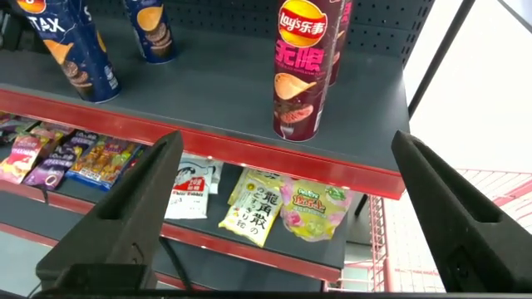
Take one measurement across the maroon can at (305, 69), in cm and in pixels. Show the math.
True size ≈ 6.6 cm
Edges: (274, 67), (333, 72)
Size in pixels = sqrt((333 - 274)^2 + (72 - 67)^2) = 59 px
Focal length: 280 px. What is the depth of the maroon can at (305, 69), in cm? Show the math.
Distance = focal length * true size / size in pixels = 280 * 6.6 / 59 = 31.3 cm
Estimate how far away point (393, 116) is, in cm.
41.3
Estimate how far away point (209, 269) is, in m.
1.048
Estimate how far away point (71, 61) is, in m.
0.372
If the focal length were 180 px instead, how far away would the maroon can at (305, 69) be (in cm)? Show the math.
Distance = focal length * true size / size in pixels = 180 * 6.6 / 59 = 20.1 cm
